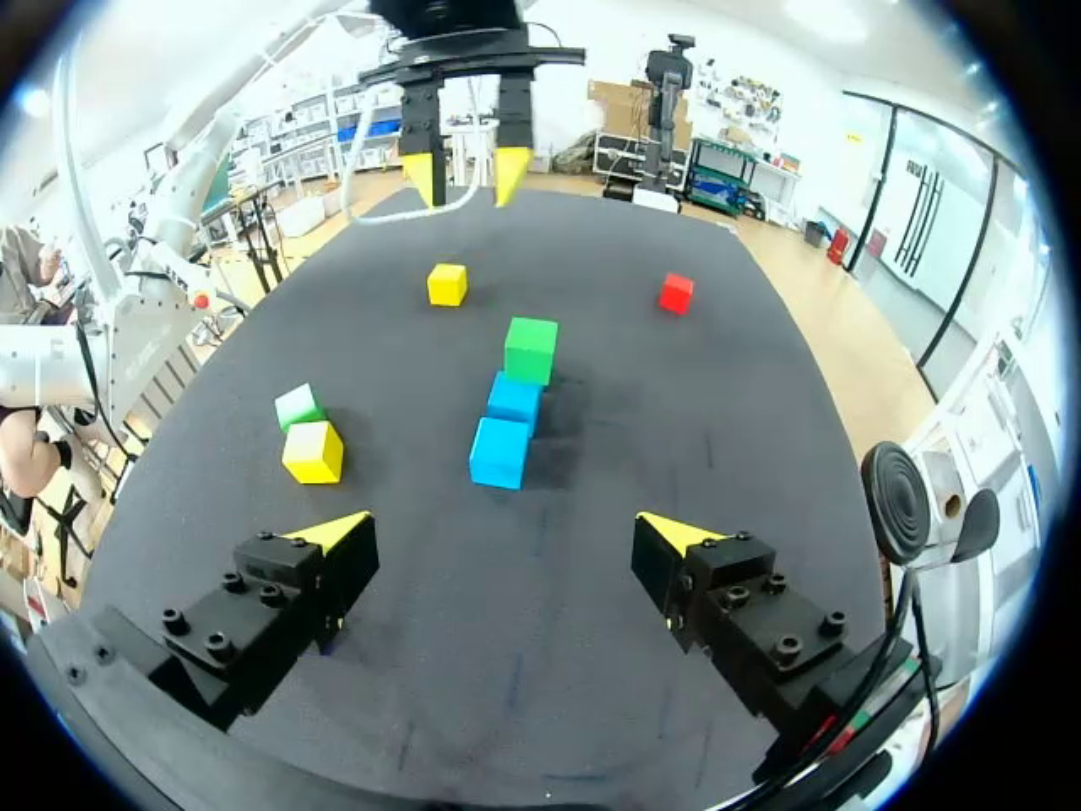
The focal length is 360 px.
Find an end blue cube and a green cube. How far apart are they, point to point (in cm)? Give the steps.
End blue cube: pixel (500, 443), depth ~ 20.1 cm
Green cube: pixel (531, 337), depth ~ 21.9 cm
Gap across the image ~ 6.6 cm
Depth gap = 21.9 - 20.1 = 1.8 cm
Straight-line distance = sqrt(gap across the image**2 + depth gap**2) = sqrt(6.6**2 + 1.8**2) = 6.8 cm
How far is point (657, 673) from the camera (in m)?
0.136
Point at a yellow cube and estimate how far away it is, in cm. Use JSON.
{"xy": [313, 455], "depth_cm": 18.8}
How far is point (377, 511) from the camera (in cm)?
19.9
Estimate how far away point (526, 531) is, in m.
0.195
